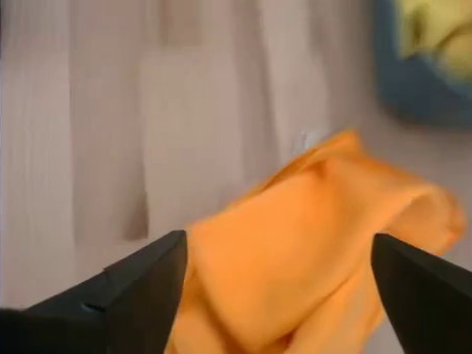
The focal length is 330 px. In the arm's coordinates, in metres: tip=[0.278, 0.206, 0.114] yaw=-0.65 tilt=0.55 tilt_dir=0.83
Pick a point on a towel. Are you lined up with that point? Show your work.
Towel: pixel (301, 256)
Where the gripper would land: (264, 246)
Error right in the picture: about 0.019 m
Error up in the picture: about -0.005 m
Picture right, in the arm's axes = (cos(yaw), sin(yaw)) = (cos(-0.65), sin(-0.65)) = (0.796, -0.605)
Picture up, in the arm's axes = (-sin(yaw), cos(yaw)) = (0.605, 0.796)
Move = error right * picture right + error up * picture up = 0.019 * (0.796, -0.605) + (-0.005) * (0.605, 0.796) = (0.012, -0.015) m
Goal = tip + move = (0.278, 0.206) + (0.012, -0.015) = (0.290, 0.191) m
Distance to move = sqrt(0.012^2 + (-0.015)^2) = 0.019 m
Lined up (within 0.02 m)? 0.019 < 0.02, so yes
